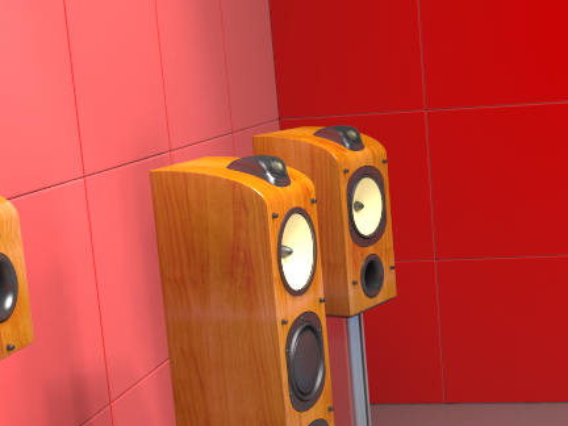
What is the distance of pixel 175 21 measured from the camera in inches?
120

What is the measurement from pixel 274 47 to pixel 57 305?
1.75 meters

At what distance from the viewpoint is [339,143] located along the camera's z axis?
8.52ft

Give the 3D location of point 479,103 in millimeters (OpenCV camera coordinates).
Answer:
(632, -356, 3742)

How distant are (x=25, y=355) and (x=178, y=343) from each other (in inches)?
12.1

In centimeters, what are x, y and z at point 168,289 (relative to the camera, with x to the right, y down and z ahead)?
(-21, 14, 214)

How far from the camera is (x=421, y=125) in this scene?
380 cm

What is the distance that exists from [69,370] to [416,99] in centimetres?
178

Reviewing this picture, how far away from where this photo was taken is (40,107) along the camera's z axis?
2.34 meters

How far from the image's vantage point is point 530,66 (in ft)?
12.1

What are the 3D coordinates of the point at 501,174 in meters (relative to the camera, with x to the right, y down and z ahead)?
(0.71, -0.13, 3.76)

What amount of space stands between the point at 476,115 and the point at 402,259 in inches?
21.4

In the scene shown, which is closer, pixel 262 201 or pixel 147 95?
pixel 262 201

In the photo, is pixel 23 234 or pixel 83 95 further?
pixel 83 95

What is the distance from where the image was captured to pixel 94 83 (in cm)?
258

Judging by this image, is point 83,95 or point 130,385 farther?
point 130,385

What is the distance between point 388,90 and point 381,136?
0.15 m

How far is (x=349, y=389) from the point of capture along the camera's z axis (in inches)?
106

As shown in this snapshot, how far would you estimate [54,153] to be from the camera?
2386 mm

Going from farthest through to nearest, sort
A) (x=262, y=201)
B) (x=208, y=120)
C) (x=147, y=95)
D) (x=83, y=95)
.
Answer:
(x=208, y=120), (x=147, y=95), (x=83, y=95), (x=262, y=201)

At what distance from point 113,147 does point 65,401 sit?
1.96ft

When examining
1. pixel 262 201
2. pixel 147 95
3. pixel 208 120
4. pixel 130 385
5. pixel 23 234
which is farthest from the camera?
pixel 208 120

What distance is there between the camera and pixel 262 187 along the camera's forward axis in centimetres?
205
